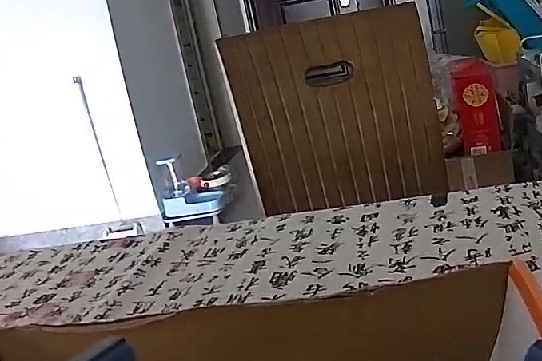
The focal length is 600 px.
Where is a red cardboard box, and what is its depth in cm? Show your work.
Pixel: (470, 75)
Opposite edges: (468, 58), (485, 152)
Apparent size = sqrt((485 - 468)^2 + (152 - 58)^2) = 96 px
True size ≈ 29.1 cm
Depth = focal length * true size / apparent size = 600 * 29.1 / 96 = 181.9 cm
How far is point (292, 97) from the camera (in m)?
1.079
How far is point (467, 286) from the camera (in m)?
0.285
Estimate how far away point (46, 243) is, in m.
2.900
